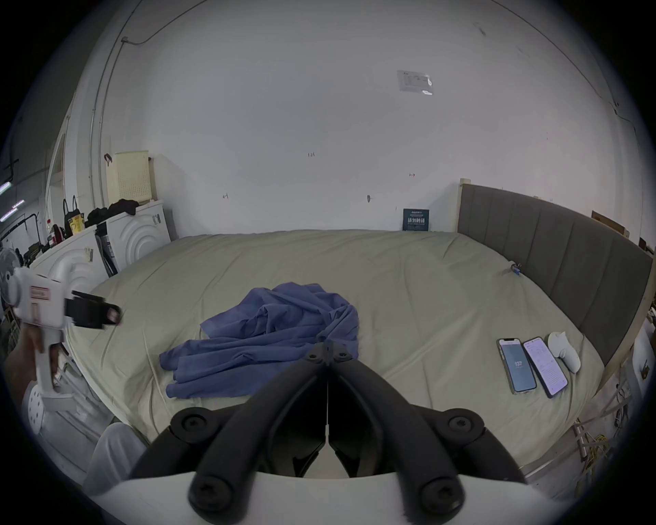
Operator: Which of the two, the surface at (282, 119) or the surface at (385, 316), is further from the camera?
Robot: surface at (282, 119)
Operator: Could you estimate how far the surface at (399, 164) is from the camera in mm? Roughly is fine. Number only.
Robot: 1033
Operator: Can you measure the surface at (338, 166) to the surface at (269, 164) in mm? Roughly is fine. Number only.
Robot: 444
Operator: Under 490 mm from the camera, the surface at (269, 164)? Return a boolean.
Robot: false
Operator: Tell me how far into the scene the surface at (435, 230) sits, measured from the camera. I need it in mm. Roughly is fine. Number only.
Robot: 1164
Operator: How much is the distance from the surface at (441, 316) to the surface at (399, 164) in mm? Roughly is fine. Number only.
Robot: 969
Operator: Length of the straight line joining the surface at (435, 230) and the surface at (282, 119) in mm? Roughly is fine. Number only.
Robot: 1223
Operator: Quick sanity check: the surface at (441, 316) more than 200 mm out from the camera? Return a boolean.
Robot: true
